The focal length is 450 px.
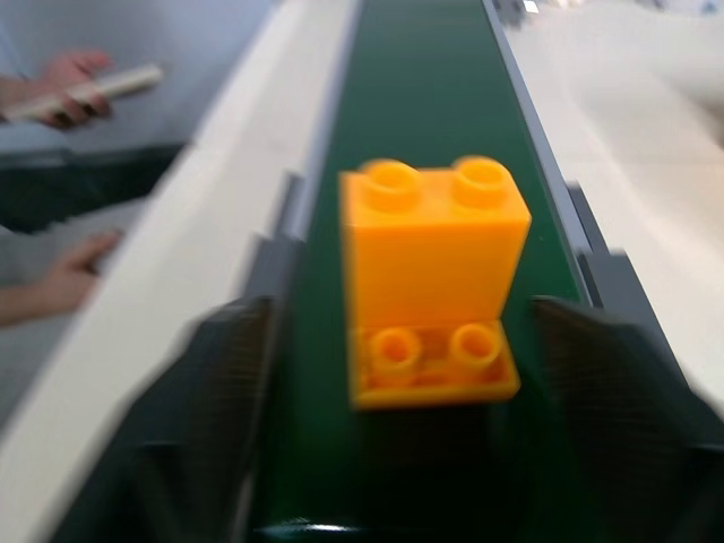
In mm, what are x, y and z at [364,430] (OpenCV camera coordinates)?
(1, 33, 93)

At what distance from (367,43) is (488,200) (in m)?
0.187

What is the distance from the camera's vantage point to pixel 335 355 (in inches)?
4.04

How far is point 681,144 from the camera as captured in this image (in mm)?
304

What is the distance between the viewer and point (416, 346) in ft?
0.291

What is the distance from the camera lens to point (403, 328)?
0.297 ft

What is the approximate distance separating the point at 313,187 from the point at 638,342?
0.329 feet

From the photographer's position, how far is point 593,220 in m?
0.144

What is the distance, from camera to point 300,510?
3.22 inches

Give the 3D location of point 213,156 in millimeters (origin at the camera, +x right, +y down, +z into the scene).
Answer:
(-96, -76, 295)

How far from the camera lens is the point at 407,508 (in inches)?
3.21

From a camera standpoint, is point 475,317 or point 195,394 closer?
point 195,394

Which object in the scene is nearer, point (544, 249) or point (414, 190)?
point (414, 190)

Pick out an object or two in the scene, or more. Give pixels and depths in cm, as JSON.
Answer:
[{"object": "orange-yellow block", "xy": [432, 277], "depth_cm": 8.3}]

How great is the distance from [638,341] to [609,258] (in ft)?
0.181

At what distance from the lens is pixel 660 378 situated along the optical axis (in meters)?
0.065

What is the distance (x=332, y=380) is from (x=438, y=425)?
0.025 metres

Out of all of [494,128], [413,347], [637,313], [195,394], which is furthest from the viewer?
[494,128]
